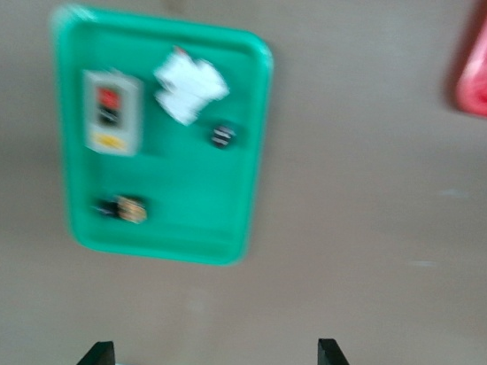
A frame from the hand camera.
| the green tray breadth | 26.8 cm |
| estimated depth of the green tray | 51.7 cm |
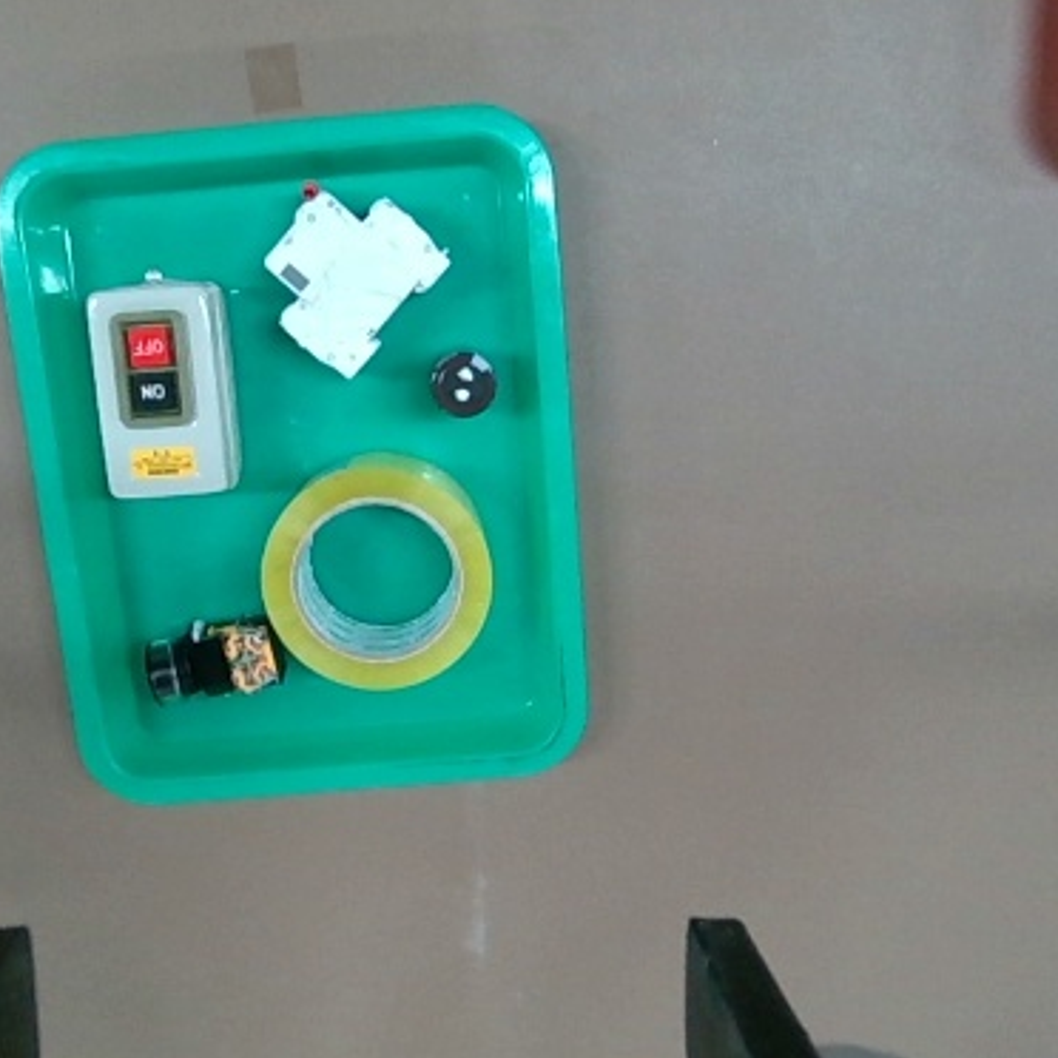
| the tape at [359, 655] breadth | 11.0 cm |
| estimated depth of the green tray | 53.7 cm |
